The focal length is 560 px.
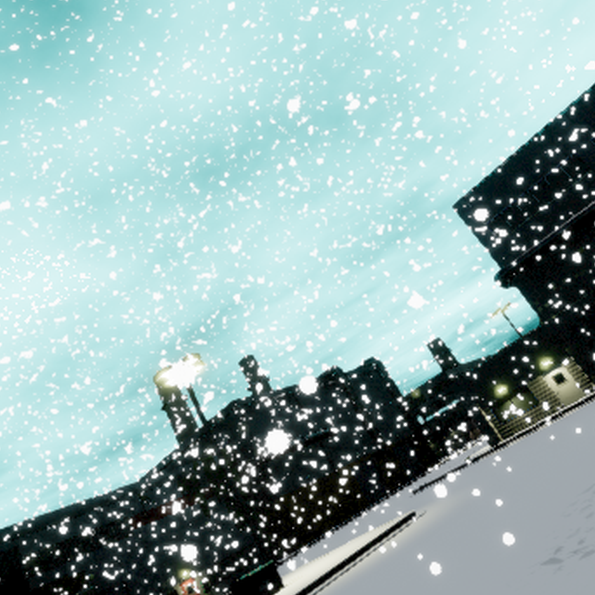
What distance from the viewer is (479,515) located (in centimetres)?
1441

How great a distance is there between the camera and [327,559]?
23367mm

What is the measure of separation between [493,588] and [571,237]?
3312 centimetres

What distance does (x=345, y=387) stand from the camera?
74222 millimetres

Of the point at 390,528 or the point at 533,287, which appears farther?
the point at 533,287

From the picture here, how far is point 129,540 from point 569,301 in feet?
120

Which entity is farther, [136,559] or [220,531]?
[220,531]

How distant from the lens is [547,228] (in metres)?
37.1

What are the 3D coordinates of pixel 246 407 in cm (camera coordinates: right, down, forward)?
(-589, 1201, 6200)

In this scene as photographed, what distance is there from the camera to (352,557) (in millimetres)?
19452

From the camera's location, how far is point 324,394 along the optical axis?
72.9m

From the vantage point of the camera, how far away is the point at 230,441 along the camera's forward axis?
62.0 metres

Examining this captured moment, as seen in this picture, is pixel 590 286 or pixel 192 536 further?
pixel 192 536

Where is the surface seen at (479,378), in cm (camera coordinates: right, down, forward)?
(1252, 551, 4033)

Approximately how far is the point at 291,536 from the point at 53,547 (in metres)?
24.6

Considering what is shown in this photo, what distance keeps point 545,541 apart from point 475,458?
31633 millimetres

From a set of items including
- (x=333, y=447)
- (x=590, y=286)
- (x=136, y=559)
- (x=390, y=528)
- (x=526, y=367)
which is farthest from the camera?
(x=333, y=447)

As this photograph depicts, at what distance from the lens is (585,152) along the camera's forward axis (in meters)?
35.3

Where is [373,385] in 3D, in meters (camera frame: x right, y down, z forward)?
(10.50, 12.33, 81.64)

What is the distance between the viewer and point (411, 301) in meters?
4.74

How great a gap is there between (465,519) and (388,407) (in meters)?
66.8

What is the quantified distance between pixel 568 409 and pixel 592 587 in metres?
31.9

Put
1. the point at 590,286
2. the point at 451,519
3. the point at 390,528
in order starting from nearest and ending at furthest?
the point at 451,519 < the point at 390,528 < the point at 590,286
